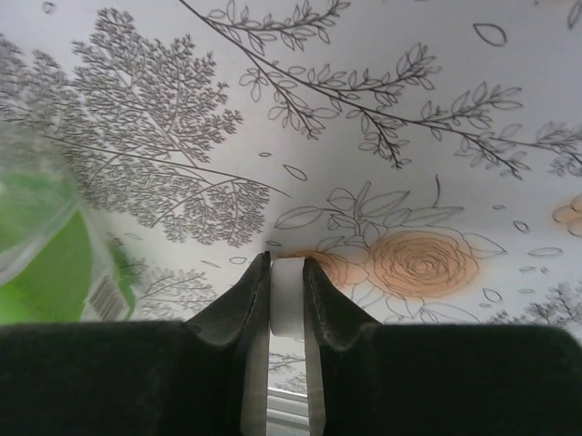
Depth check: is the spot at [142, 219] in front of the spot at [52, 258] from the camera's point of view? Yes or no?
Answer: No.
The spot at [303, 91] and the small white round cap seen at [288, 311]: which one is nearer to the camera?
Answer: The spot at [303, 91] is closest.
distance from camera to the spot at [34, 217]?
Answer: I'd estimate 0.124 m.
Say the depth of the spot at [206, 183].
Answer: About 0.130 m.
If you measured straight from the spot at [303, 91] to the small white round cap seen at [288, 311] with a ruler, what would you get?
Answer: Roughly 0.082 m in a straight line.
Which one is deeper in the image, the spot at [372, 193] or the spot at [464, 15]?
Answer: The spot at [372, 193] is further away.
